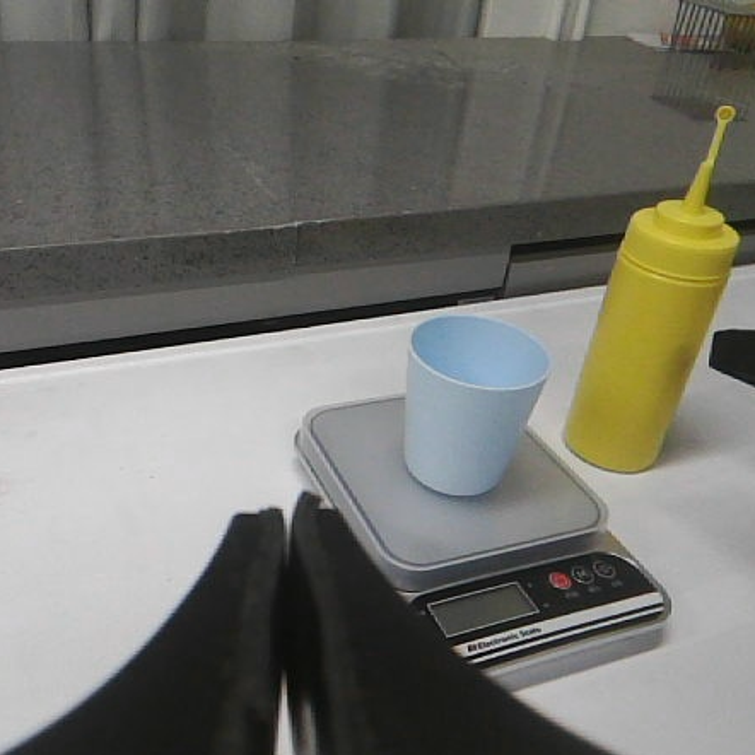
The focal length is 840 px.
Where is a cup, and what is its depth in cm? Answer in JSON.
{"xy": [479, 371], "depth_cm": 48.3}
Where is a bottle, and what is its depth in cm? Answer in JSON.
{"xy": [668, 277], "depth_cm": 47.9}
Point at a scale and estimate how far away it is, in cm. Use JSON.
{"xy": [516, 571], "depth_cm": 45.1}
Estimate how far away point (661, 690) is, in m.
0.417
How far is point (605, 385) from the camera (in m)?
0.534
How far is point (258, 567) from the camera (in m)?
0.102
